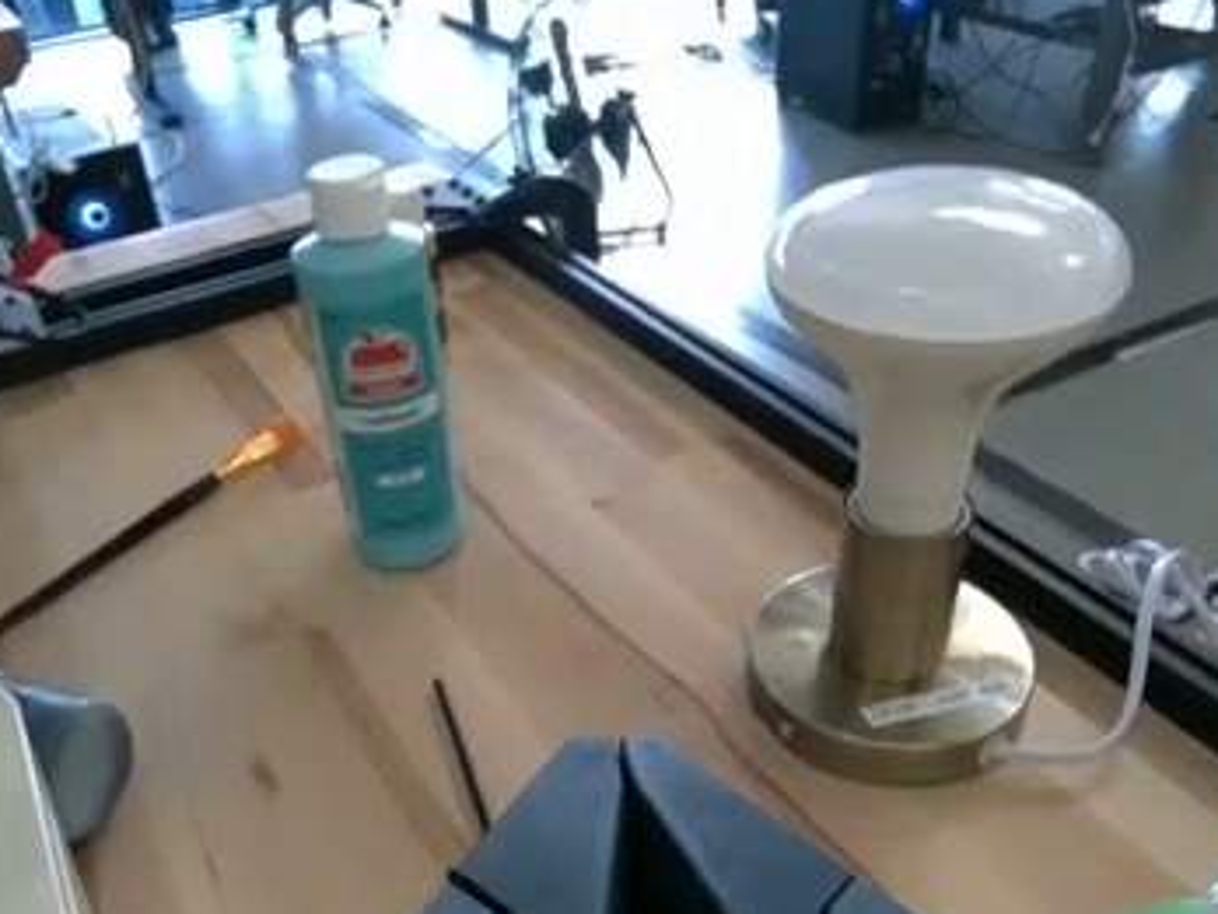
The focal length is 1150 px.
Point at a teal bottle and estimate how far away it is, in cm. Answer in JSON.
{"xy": [362, 257], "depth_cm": 40.6}
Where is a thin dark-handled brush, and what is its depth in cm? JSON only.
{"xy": [274, 439], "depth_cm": 57.5}
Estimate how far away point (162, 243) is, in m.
0.790
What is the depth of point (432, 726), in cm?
41.2
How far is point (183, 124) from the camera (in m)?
3.809
